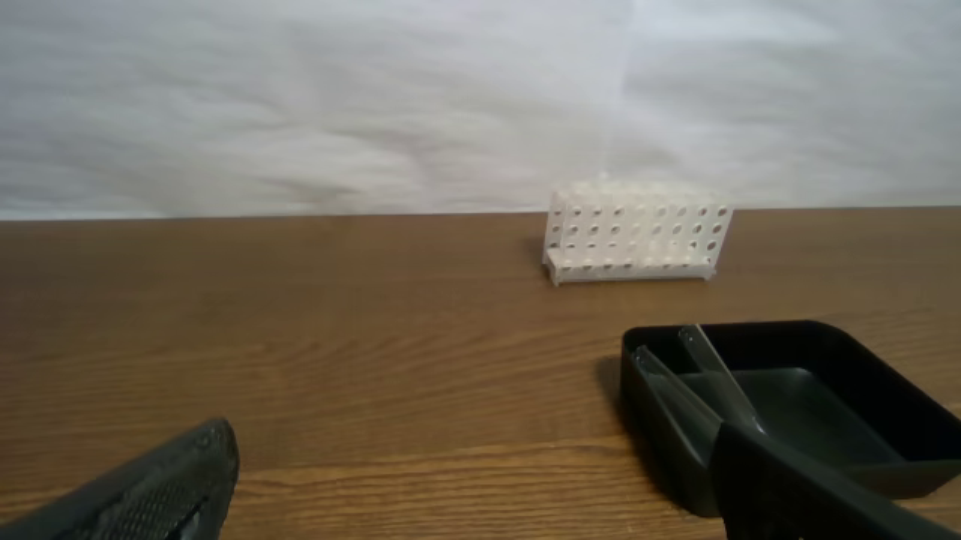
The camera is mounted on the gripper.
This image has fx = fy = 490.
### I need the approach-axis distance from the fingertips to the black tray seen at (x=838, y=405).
22.4 centimetres in the pointing direction.

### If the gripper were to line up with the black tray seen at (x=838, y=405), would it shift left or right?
Hmm, right.

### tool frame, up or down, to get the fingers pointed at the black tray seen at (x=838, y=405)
Go down.

